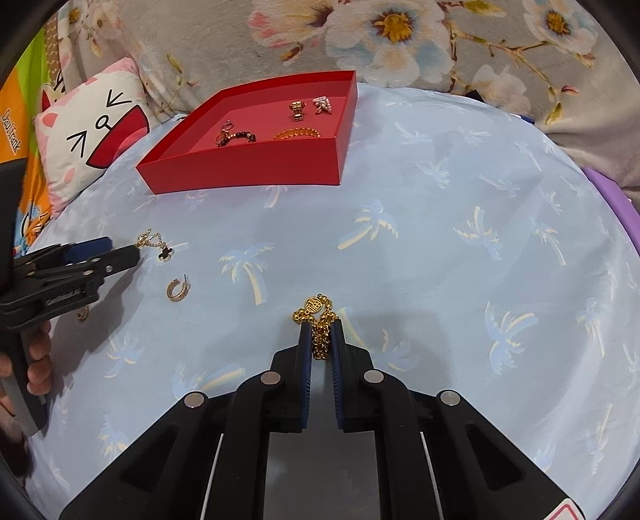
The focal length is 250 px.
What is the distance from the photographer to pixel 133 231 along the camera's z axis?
21.3cm

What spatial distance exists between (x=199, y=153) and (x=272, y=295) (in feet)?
0.521

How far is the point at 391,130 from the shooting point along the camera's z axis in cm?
26.0

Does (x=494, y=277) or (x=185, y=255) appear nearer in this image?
(x=494, y=277)

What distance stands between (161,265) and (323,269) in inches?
5.33

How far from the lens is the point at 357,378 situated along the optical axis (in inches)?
3.15

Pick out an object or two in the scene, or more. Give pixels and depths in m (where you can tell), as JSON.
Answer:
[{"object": "blue cloth", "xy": [440, 260], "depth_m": 0.150}, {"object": "beaded gold chain", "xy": [317, 324]}]

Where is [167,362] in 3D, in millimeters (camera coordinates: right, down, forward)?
(-94, 57, 123)

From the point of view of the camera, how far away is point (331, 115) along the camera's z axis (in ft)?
0.965

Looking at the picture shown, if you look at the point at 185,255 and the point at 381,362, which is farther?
the point at 185,255

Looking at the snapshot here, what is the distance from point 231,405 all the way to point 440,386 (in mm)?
96

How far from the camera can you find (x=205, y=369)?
4.72 inches

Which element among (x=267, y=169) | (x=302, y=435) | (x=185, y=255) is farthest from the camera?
(x=267, y=169)

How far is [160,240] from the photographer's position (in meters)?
0.194

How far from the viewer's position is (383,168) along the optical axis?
22.0 cm

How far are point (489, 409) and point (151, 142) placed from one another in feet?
2.117

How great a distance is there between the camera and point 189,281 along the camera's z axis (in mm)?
161

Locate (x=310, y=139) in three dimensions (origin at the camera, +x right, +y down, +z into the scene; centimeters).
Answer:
(-0.9, -10.1, 17.4)
